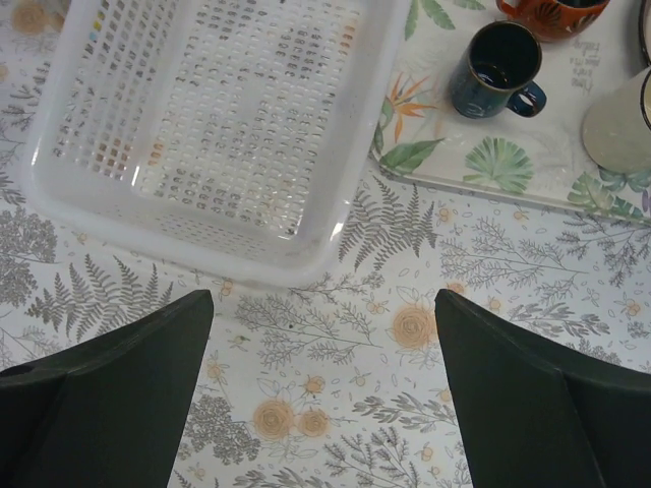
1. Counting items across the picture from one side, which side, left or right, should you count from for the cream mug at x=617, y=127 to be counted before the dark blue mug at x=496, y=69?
right
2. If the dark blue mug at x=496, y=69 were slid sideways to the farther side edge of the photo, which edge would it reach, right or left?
left
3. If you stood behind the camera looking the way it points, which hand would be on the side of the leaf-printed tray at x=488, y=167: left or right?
right
